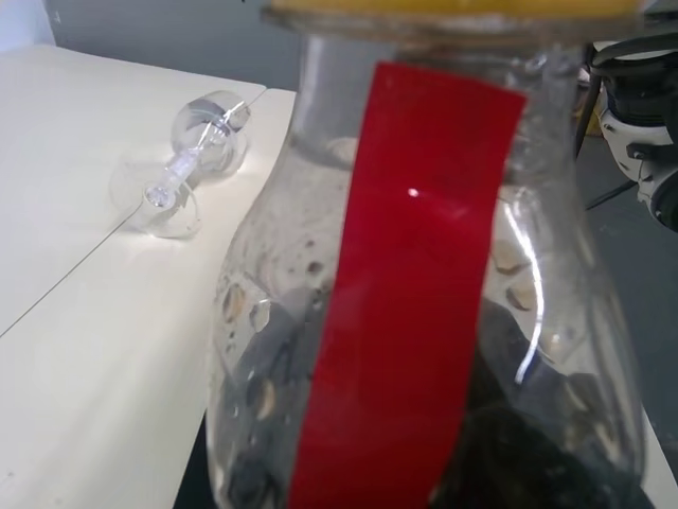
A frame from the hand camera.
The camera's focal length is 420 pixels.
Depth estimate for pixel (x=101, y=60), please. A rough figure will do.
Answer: 65 centimeters
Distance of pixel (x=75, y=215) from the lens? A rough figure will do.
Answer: 34 centimeters
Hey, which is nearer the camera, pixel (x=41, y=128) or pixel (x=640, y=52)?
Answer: pixel (x=640, y=52)
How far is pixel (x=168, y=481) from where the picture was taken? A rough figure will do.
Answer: 20 centimeters
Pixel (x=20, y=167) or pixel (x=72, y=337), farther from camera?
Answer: pixel (x=20, y=167)
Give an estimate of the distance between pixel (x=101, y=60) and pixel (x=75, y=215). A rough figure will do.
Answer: 44 centimeters
